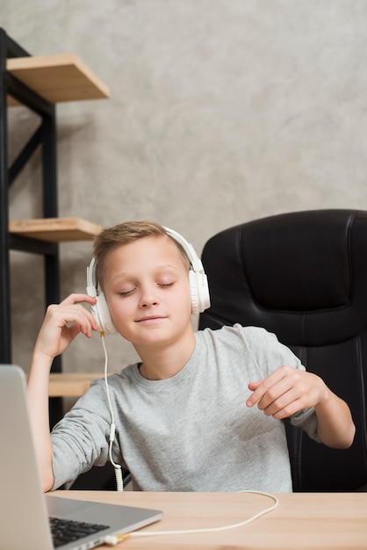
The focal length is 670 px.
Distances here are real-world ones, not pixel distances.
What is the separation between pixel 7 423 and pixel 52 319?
663mm

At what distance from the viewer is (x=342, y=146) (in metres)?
2.31

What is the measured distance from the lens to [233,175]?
2420mm

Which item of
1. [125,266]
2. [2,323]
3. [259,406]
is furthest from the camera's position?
[2,323]

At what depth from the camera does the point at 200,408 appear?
1265mm

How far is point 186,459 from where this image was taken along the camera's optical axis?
122 cm

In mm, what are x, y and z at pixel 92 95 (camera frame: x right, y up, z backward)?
(-330, 652, -2436)

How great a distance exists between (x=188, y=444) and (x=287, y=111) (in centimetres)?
149

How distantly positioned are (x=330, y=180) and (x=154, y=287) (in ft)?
4.12

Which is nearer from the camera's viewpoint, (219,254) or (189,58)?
(219,254)

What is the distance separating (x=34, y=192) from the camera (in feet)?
8.63

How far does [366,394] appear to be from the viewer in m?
1.44

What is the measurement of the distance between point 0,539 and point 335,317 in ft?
3.29

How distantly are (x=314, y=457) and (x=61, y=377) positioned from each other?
1.10 m

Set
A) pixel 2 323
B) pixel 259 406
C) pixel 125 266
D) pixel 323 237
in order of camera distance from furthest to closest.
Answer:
pixel 2 323, pixel 323 237, pixel 125 266, pixel 259 406

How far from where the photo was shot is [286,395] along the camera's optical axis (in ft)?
3.34

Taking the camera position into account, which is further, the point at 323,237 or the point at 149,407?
the point at 323,237

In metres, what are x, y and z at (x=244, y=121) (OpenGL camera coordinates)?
(0.22, 0.55, -2.41)

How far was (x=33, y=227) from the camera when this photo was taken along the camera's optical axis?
2203 mm

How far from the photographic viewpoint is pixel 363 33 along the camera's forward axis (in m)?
2.32

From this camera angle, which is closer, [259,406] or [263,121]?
[259,406]

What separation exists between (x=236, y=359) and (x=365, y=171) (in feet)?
3.93

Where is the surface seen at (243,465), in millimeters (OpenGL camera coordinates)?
(112, -354, -1250)
